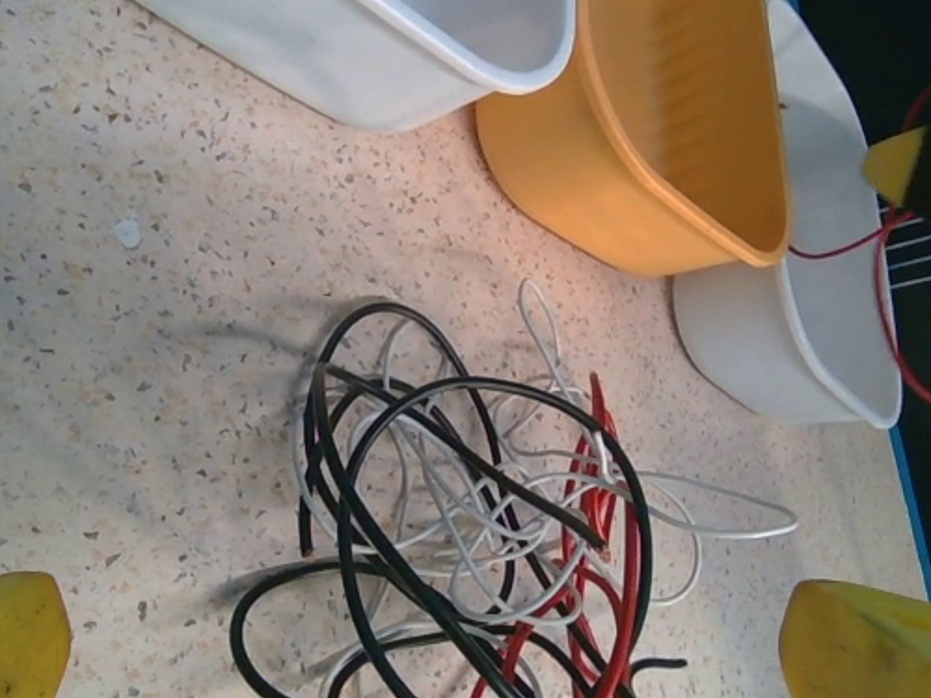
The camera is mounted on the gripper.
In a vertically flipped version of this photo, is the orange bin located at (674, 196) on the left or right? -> Right
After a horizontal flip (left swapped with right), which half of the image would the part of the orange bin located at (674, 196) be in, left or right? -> Left
